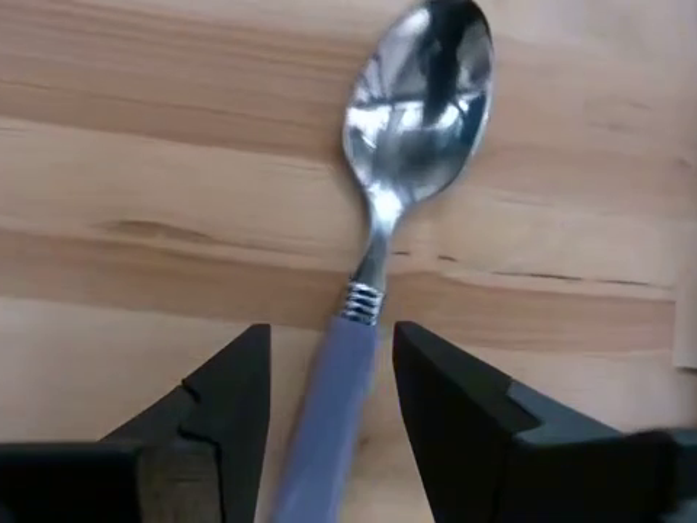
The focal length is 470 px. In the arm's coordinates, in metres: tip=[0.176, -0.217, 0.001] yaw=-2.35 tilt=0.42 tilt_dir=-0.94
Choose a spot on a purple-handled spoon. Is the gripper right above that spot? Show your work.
Purple-handled spoon: pixel (376, 262)
Where the gripper would land: (327, 335)
Offset right in the picture ≈ 0.013 m
Offset up in the picture ≈ 0.020 m
Picture right, in the arm's axes = (cos(yaw), sin(yaw)) = (cos(-2.35), sin(-2.35)) = (-0.703, -0.711)
Picture up, in the arm's axes = (-sin(yaw), cos(yaw)) = (0.711, -0.703)
Move = offset right × picture right + offset up × picture up = 0.013 × (-0.703, -0.711) + 0.020 × (0.711, -0.703) = (0.005, -0.023) m
New position = tip + move = (0.176, -0.217) + (0.005, -0.023) = (0.181, -0.240) m
Distance to move = √(0.005² + (-0.023)²) = 0.024 m
Lined up (within 0.02 m)? 0.024 ≥ 0.02, so no
